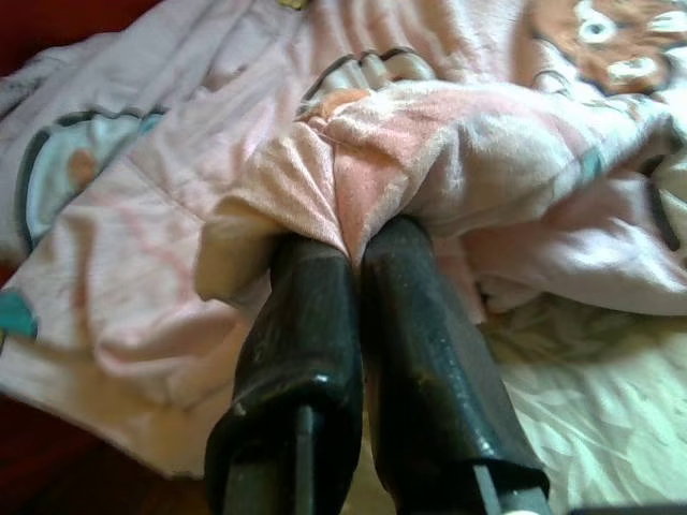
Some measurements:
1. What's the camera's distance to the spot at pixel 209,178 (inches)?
16.8 in, roughly.
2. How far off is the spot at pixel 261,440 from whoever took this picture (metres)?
Looks like 0.072 m.
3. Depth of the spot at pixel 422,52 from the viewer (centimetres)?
Estimated at 49.2 cm.
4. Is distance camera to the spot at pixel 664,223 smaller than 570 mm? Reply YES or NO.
YES
